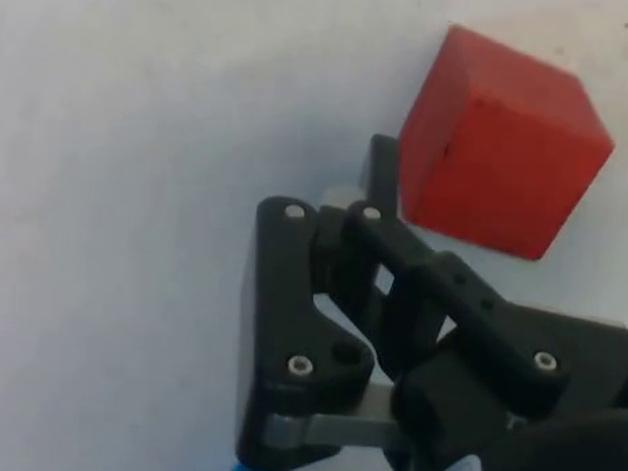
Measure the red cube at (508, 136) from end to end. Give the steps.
Physical size ≈ 6.8 cm
Edge pixels: (464, 241), (541, 58)
Apparent size = √((541 − 464)² + (241 − 58)²) = 199 px
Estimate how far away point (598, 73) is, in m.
0.29
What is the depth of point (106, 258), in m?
0.32
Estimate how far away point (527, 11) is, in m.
0.27
